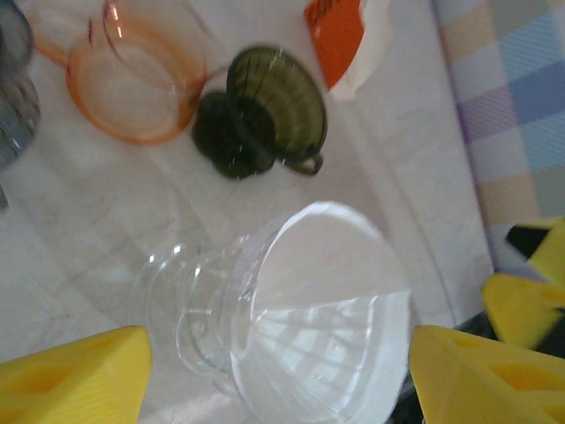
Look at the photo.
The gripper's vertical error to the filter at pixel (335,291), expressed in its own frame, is 53 millimetres down.
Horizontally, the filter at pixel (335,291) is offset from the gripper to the right.
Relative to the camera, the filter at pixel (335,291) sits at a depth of 196 millimetres.
